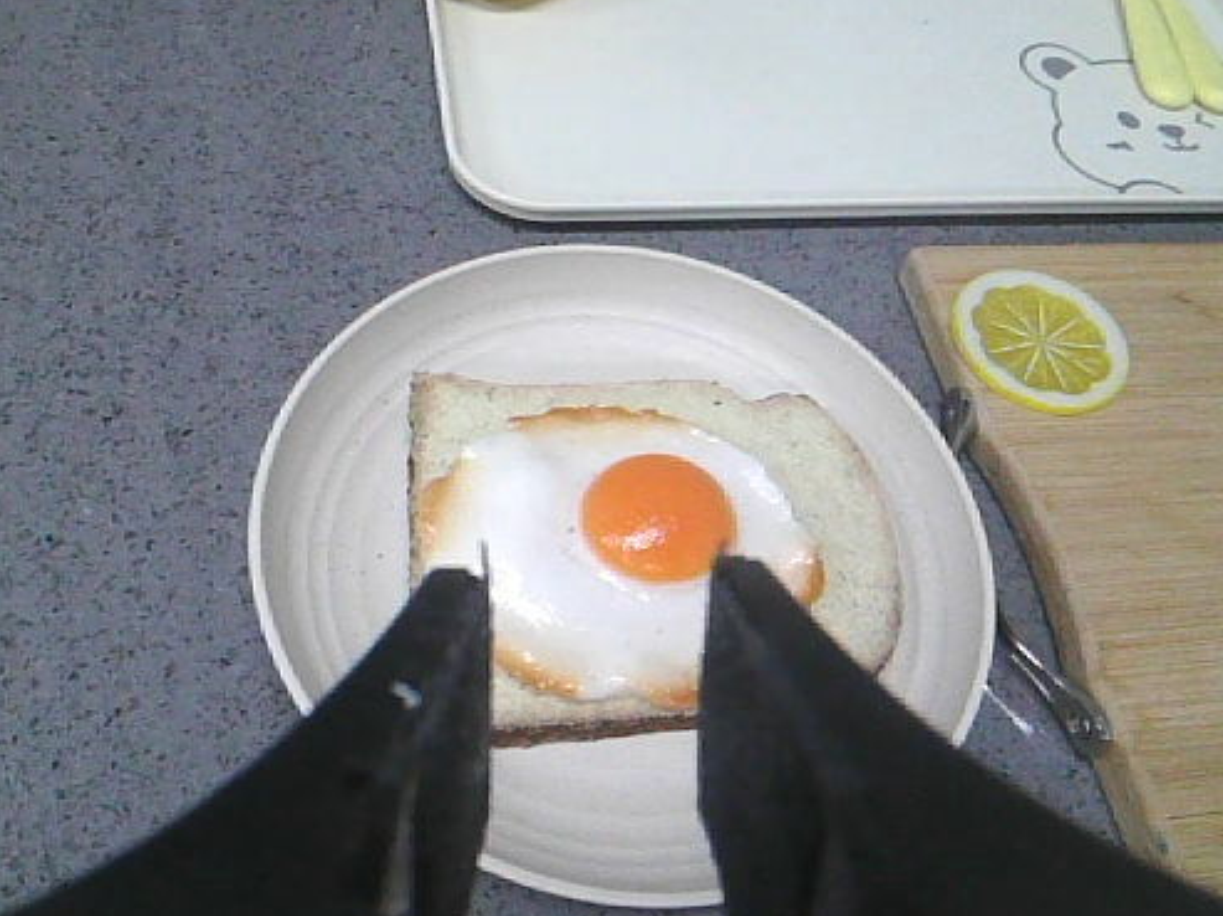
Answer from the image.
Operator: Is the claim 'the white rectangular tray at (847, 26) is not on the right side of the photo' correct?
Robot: No
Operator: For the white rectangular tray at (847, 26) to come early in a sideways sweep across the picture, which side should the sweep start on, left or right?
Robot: Right
